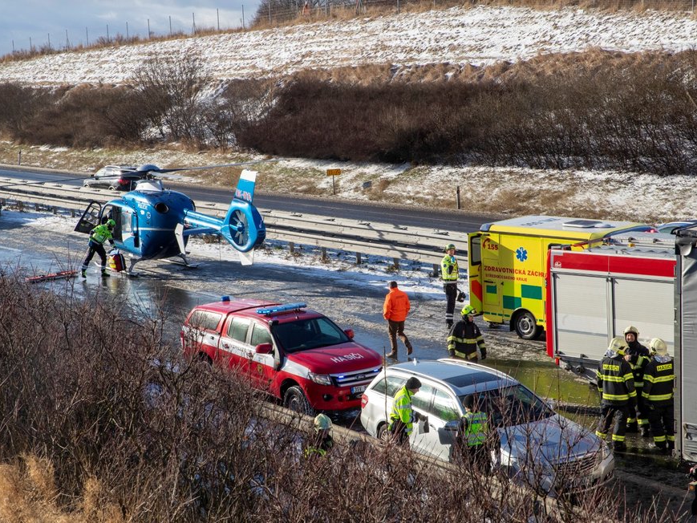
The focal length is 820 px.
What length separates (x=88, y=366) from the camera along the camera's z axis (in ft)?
26.8

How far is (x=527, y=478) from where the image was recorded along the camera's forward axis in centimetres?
534

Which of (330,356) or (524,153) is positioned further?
(524,153)

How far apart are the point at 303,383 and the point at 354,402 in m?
0.81

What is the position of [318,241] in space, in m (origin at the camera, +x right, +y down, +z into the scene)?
(-0.93, -0.62, 24.90)

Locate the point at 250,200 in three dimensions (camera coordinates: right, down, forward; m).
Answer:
(-2.57, -1.61, 21.37)

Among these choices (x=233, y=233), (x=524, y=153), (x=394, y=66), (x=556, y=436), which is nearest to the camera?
(x=556, y=436)

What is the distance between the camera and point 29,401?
8.64 metres

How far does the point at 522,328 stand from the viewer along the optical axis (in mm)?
16329

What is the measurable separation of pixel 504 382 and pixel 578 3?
52990mm

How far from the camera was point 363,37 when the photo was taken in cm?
6759

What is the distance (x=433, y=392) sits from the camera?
33.3 ft

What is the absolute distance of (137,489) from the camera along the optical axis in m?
6.74

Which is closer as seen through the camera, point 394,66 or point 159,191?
point 159,191

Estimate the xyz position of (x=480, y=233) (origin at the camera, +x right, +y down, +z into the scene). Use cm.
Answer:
(276, -59, 1705)

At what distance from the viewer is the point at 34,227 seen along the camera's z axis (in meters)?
32.4

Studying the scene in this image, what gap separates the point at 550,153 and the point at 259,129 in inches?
879

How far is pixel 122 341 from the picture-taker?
916 cm

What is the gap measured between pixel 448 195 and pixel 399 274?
1796 cm

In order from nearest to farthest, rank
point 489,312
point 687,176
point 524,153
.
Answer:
point 489,312, point 687,176, point 524,153

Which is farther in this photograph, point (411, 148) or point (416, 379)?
point (411, 148)

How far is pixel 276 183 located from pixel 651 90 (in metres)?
21.1

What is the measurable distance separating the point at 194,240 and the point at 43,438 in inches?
843
